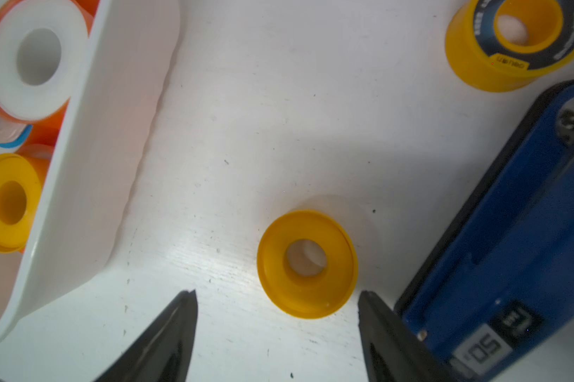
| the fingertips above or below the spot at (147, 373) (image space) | Above. |
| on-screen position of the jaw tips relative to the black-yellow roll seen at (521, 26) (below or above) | Below. |
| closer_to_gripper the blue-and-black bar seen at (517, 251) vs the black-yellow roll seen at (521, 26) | The blue-and-black bar. |
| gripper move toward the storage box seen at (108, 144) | 9.2 centimetres to the left; 4.1 centimetres up; 6.1 centimetres forward. |
